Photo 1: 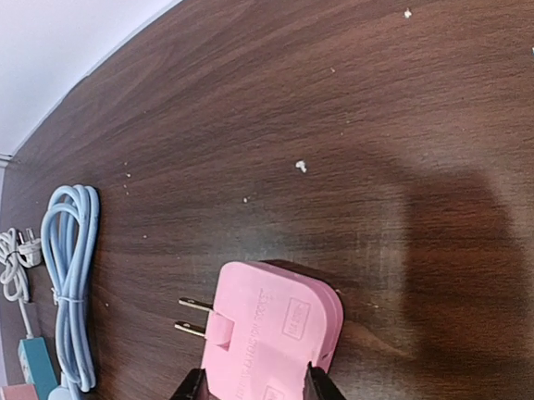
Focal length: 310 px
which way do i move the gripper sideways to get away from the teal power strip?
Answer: Right
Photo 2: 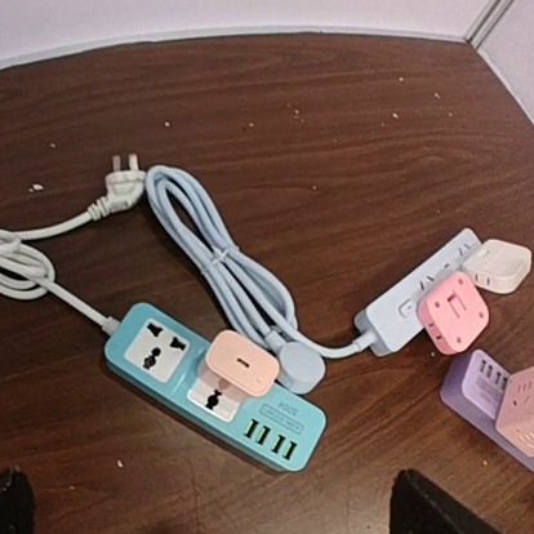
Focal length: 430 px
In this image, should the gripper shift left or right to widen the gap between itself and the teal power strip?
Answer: Right
